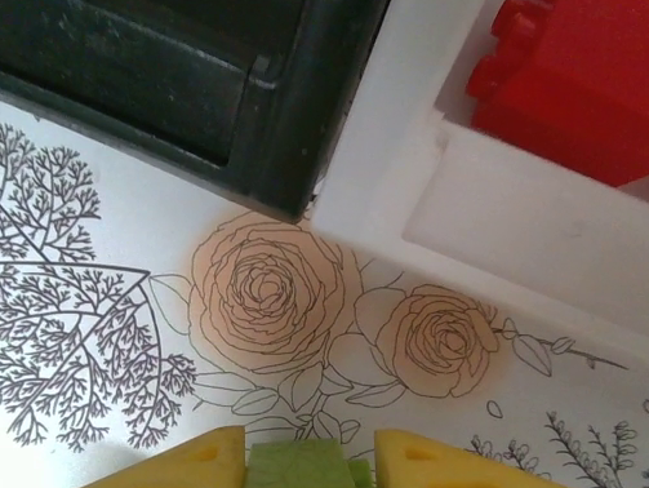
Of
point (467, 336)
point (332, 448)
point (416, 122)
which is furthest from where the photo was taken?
point (467, 336)

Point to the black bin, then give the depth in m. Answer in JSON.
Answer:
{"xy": [147, 43], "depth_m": 0.078}

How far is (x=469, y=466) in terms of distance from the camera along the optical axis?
7.4 centimetres

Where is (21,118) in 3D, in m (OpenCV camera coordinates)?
(-0.073, -0.030, 0.119)

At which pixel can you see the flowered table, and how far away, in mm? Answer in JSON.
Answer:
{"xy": [56, 287], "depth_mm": 115}

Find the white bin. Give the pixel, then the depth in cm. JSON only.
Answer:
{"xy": [509, 212], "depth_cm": 8.0}

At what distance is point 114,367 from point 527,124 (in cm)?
10.7

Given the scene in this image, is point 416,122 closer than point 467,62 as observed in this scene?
Yes

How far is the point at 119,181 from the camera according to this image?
0.12 meters

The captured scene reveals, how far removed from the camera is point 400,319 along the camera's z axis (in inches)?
4.69

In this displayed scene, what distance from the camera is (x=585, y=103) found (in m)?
0.10

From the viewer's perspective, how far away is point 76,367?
113 millimetres

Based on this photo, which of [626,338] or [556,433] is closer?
[626,338]

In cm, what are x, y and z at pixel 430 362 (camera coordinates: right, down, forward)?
(2.5, 2.8, 11.8)

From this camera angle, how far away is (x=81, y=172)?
11.9 centimetres

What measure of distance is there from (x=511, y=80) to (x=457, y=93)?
0.91 inches

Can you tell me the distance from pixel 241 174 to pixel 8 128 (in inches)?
2.84

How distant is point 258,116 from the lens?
0.08m

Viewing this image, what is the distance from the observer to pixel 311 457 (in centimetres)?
9.4

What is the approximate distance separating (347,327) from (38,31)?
8.4 cm
